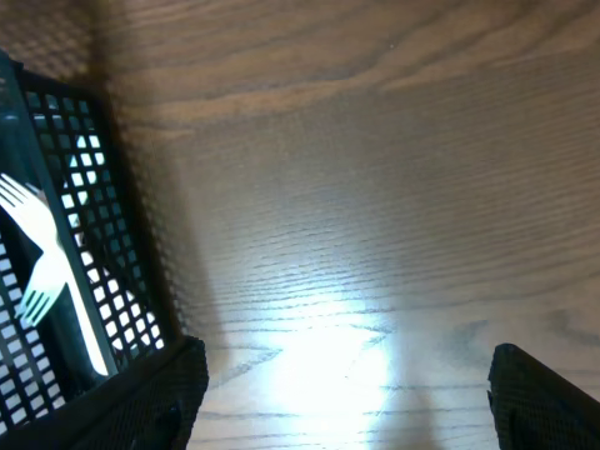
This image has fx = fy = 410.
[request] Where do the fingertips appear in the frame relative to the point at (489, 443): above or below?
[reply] Above.
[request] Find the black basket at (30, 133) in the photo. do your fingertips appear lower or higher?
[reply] Lower.
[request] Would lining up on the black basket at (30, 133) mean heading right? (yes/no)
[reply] No.
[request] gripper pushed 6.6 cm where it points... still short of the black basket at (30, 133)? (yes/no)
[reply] Yes.
